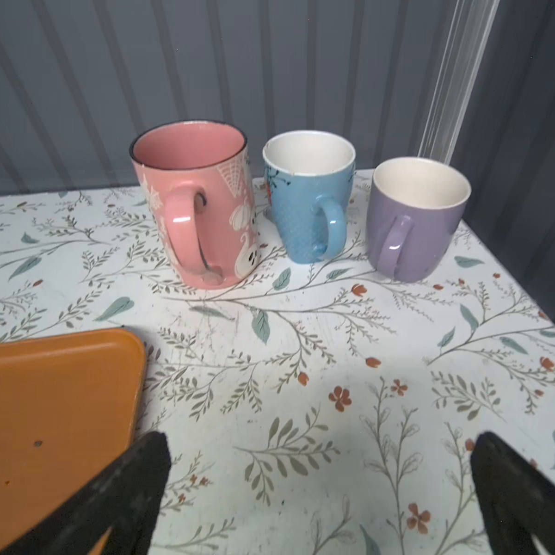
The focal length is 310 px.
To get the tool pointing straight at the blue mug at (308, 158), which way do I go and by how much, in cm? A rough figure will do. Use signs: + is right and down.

-1, -4

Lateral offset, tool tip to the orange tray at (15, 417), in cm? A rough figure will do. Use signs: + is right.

-20

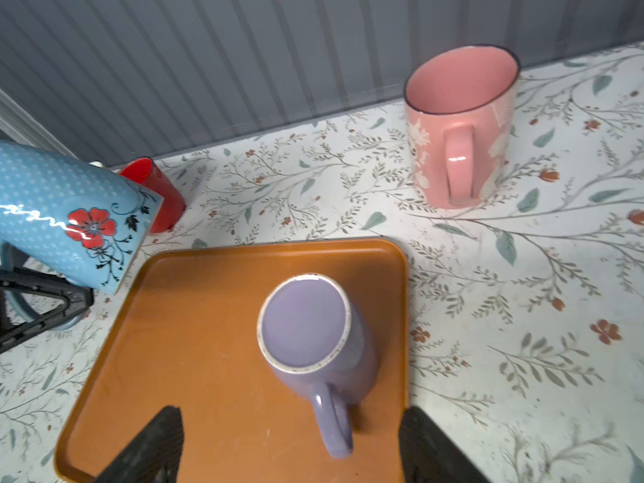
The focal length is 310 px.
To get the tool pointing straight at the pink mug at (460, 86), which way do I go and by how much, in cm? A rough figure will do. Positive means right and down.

+17, -8

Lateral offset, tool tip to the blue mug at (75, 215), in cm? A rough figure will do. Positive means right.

-14

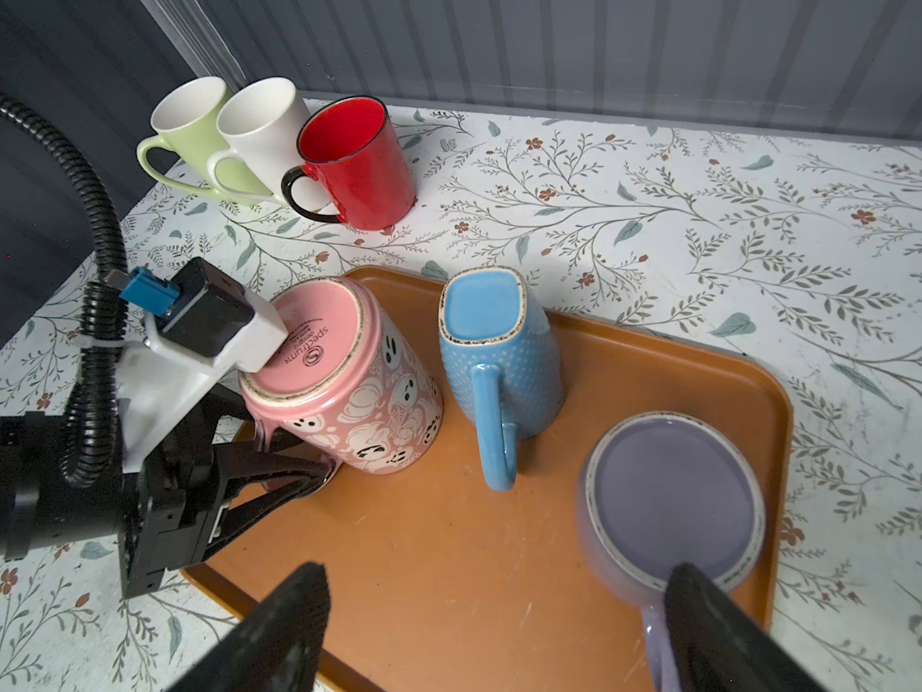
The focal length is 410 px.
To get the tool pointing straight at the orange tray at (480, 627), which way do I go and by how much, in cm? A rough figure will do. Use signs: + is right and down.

-1, +16

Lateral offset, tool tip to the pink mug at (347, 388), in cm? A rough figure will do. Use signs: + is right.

-8

